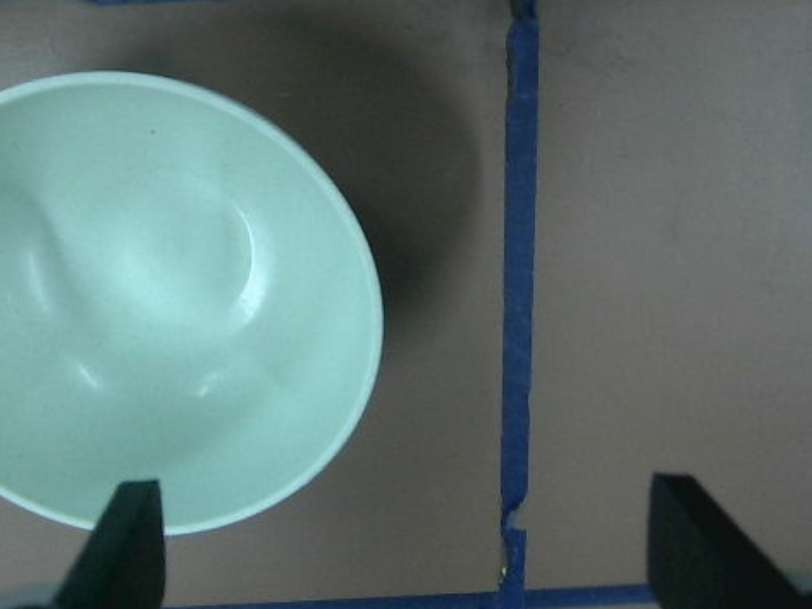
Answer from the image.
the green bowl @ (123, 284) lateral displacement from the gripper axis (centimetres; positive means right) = -8.5
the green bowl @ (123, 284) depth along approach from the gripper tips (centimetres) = 10.5
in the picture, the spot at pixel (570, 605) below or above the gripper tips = below
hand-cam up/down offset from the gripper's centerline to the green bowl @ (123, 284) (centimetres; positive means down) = -2.4
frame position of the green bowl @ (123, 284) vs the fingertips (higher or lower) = higher
